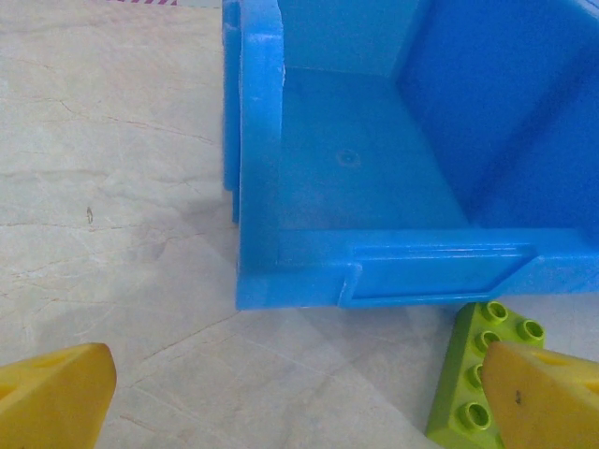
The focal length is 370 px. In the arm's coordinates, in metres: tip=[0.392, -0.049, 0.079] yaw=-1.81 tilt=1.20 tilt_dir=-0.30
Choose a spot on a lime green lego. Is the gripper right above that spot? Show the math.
Lime green lego: pixel (460, 420)
Where the gripper would land: (270, 426)
Error right in the image: about 0.067 m
Error up in the image: about 0.000 m
Image right, in the arm's axes = (cos(yaw), sin(yaw)) = (cos(-1.81), sin(-1.81)) = (-0.237, -0.972)
Image up, in the arm's axes = (-sin(yaw), cos(yaw)) = (0.972, -0.237)
Move = error right * image right + error up * image up = 0.067 * (-0.237, -0.972) + 0.000 * (0.972, -0.237) = (-0.016, -0.065) m
New position = tip + move = (0.392, -0.049) + (-0.016, -0.065) = (0.376, -0.114) m
Length of the move = sqrt((-0.016)^2 + (-0.065)^2) = 0.067 m
Lined up (within 0.02 m)? 0.067 >= 0.02, so no
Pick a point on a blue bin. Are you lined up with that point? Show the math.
Blue bin: pixel (410, 144)
Where the gripper would land: (270, 426)
Error right in the image: about 0.092 m
Error up in the image: about 0.182 m
Image right, in the arm's axes = (cos(yaw), sin(yaw)) = (cos(-1.81), sin(-1.81)) = (-0.237, -0.972)
Image up, in the arm's axes = (-sin(yaw), cos(yaw)) = (0.972, -0.237)
Move = error right * image right + error up * image up = 0.092 * (-0.237, -0.972) + 0.182 * (0.972, -0.237) = (0.155, -0.133) m
New position = tip + move = (0.392, -0.049) + (0.155, -0.133) = (0.547, -0.182) m
Length of the move = sqrt(0.155^2 + (-0.133)^2) = 0.204 m
Lined up (within 0.02 m)? 0.204 >= 0.02, so no
